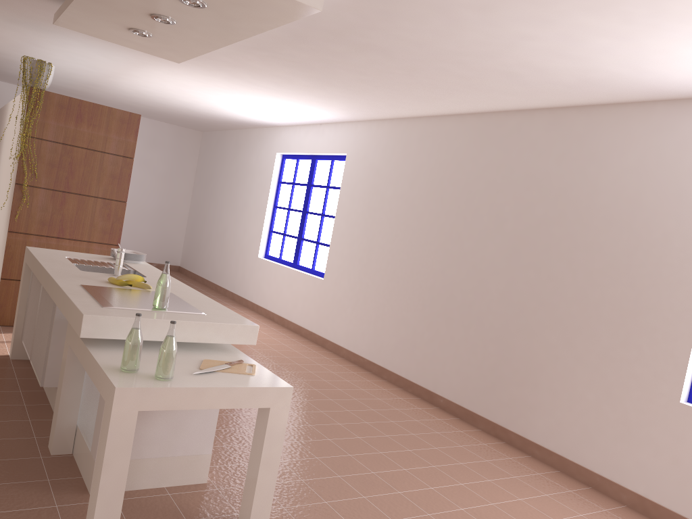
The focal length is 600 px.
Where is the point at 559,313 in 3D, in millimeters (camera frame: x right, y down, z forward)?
(1496, 377, 4206)

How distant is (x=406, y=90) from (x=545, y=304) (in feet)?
6.44

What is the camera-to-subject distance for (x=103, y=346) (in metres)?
2.64

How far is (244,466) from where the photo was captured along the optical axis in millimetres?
3199

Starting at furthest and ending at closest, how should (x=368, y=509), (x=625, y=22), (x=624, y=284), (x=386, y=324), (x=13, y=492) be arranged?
(x=386, y=324) → (x=624, y=284) → (x=368, y=509) → (x=625, y=22) → (x=13, y=492)

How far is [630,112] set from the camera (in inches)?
155

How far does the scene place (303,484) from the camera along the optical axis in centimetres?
312

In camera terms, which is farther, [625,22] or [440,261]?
[440,261]

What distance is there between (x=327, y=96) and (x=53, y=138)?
2.39 metres

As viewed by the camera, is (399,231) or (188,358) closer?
(188,358)

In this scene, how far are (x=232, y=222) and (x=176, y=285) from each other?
17.5 ft

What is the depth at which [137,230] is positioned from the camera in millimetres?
10157

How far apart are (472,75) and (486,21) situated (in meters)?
1.00

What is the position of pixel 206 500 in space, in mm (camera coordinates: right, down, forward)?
(-644, 1112, 2767)

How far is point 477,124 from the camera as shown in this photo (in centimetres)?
507

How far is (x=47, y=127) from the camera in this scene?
500 cm

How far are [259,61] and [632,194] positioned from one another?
289 cm

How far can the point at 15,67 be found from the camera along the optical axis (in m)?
7.27

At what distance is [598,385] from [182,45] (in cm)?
357

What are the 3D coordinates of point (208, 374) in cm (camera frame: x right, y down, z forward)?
(-58, 48, 251)

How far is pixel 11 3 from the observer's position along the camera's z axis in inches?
171

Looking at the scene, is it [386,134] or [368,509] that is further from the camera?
[386,134]

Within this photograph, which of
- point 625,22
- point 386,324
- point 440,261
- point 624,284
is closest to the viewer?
point 625,22
